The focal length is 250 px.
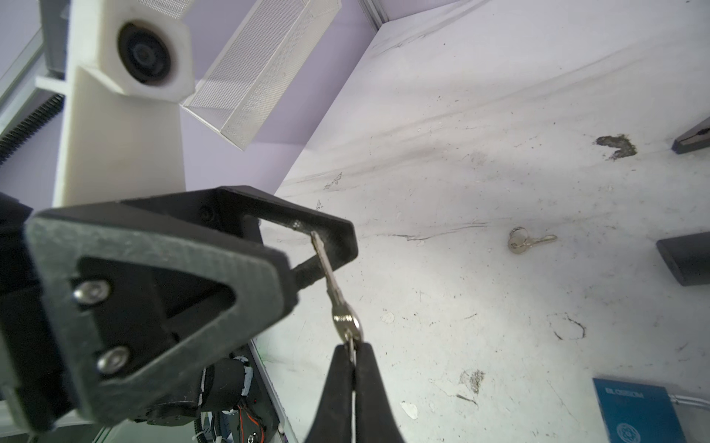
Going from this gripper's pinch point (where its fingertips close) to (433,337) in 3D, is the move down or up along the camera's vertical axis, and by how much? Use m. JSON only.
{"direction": "down", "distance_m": 0.070}

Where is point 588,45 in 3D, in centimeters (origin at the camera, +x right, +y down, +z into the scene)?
(28.2, -18.7, 29.4)

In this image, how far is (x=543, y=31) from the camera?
1.115 feet

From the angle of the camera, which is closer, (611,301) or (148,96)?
(148,96)

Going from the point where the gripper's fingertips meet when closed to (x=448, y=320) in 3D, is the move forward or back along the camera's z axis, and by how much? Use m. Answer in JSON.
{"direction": "forward", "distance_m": 0.162}

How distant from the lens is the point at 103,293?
0.240ft

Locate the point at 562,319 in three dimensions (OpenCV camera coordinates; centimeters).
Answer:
(17.6, 8.2, 20.7)

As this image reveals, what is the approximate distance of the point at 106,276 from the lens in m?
0.074

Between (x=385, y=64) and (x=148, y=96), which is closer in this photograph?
(x=148, y=96)

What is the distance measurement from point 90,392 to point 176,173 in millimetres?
85

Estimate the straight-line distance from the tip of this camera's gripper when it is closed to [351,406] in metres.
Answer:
0.028

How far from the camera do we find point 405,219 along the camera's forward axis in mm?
342

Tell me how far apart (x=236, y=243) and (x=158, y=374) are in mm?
43

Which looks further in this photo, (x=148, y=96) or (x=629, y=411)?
(x=629, y=411)

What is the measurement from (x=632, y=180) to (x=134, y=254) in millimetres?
343

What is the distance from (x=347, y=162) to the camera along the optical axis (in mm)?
477

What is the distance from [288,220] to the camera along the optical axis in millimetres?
113

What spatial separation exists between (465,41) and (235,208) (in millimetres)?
479

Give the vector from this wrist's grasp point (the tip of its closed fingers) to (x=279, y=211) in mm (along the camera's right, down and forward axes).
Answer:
(-32, -52, 21)

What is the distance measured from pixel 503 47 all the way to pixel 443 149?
174 millimetres

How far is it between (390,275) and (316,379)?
155 millimetres

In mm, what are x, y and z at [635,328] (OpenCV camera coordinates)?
(209, 79, 183)

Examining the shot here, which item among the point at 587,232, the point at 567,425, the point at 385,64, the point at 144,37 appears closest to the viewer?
the point at 144,37

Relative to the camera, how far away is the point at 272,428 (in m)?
0.320

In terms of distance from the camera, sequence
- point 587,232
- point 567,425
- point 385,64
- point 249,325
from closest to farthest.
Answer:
point 249,325
point 567,425
point 587,232
point 385,64

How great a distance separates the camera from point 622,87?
0.833 ft

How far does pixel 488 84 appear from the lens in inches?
14.10
